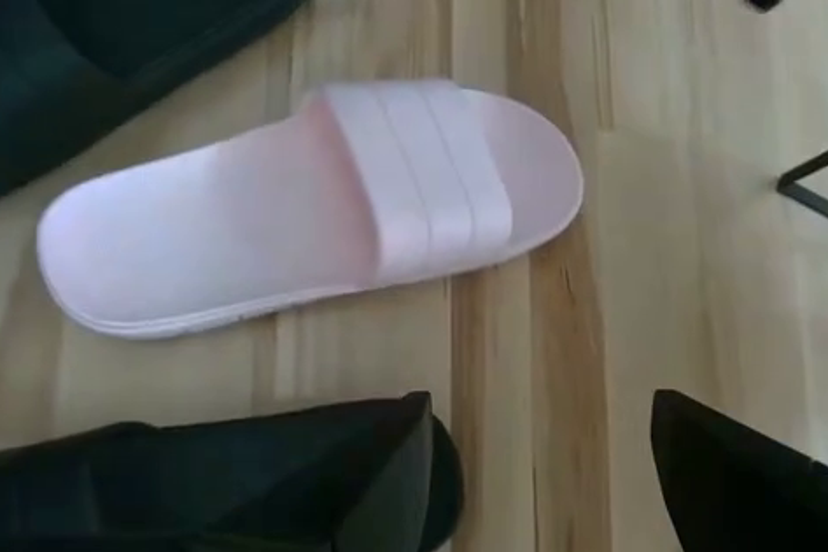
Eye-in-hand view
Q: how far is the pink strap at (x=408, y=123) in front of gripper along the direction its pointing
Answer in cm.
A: ~17.9 cm
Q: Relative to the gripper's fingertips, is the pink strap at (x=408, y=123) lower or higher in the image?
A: Higher
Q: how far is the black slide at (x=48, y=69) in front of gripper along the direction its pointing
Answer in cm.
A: ~15.3 cm
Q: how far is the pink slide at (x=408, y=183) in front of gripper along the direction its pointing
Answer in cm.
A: ~16.0 cm
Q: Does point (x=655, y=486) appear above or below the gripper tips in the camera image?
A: Below
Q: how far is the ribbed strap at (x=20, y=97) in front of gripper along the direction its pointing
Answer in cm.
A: ~15.0 cm
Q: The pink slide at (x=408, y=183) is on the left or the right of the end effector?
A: Left
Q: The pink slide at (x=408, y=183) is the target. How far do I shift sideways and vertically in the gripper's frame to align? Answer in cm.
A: Left by 4.9 cm, up by 2.2 cm
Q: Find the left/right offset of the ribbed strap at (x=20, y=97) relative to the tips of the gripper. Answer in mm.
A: Left by 205 mm
